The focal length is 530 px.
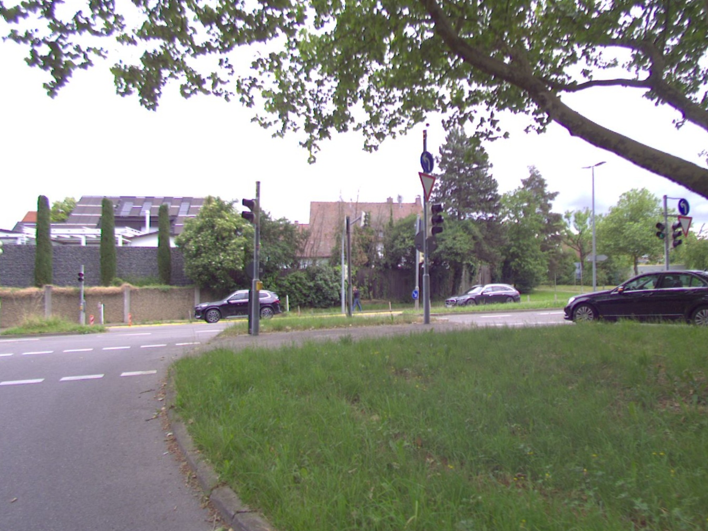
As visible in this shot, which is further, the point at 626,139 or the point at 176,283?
the point at 176,283

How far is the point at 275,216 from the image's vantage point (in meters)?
37.3

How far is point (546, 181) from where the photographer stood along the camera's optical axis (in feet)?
209

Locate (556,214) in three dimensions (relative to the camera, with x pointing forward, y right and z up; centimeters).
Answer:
(6120, 2434, 589)

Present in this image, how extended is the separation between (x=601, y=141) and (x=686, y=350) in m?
3.01

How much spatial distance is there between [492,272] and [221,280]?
24386 mm

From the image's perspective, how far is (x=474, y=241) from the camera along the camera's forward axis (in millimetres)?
42808

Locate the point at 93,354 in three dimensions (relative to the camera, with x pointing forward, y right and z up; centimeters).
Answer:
(1086, -510, -170)

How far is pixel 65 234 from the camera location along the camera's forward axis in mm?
49973

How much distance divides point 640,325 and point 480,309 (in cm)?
1629

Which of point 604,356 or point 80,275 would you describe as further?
point 80,275

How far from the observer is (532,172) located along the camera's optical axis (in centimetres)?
6300

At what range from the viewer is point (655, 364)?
635 cm

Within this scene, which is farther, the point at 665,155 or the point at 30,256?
the point at 30,256

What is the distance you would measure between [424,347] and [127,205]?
200ft

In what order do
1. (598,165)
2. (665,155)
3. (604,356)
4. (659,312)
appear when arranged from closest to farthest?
(665,155), (604,356), (659,312), (598,165)

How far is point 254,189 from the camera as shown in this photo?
483 inches

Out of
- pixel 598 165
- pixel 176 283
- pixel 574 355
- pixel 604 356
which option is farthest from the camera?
pixel 176 283

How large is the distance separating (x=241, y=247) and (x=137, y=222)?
2895 cm

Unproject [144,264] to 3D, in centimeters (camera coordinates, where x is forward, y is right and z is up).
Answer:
(3719, -1411, 2)

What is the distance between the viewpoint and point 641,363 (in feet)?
19.3

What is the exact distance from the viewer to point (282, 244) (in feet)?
120

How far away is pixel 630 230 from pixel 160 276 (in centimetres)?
5405
